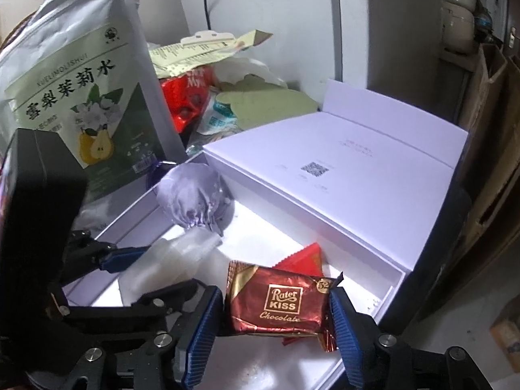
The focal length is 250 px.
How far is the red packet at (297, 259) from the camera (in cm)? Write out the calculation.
Physical span ≈ 3.1 cm
Opposite edges: (283, 259), (323, 259)
Span in pixels = 323 − 283 = 40 px
Depth = focal length × physical span ÷ span in pixels = 250 × 3.1 ÷ 40 = 19.4 cm
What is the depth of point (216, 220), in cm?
23.3
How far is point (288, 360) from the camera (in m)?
0.166
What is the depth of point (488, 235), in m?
0.420
